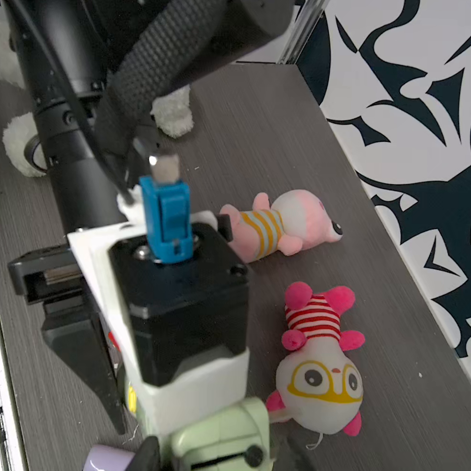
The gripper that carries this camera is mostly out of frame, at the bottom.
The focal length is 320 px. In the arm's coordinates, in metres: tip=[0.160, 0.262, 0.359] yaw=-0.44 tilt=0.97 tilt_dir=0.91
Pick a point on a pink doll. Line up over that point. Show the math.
Pink doll: pixel (287, 226)
Where the gripper would land: (228, 450)
Offset right in the picture: about 0.180 m
Offset up in the picture: about 0.288 m
Picture right, in the arm's axes = (cos(yaw), sin(yaw)) = (cos(-0.44), sin(-0.44)) = (0.905, -0.426)
Picture up, in the arm's axes = (-sin(yaw), cos(yaw)) = (0.426, 0.905)
Move = offset right * picture right + offset up * picture up = 0.180 * (0.905, -0.426) + 0.288 * (0.426, 0.905) = (0.286, 0.184) m
New position = tip + move = (0.160, 0.262) + (0.286, 0.184) = (0.446, 0.446) m
Length of the move = sqrt(0.286^2 + 0.184^2) = 0.340 m
Lined up before moving (within 0.02 m)? 0.340 >= 0.02, so no
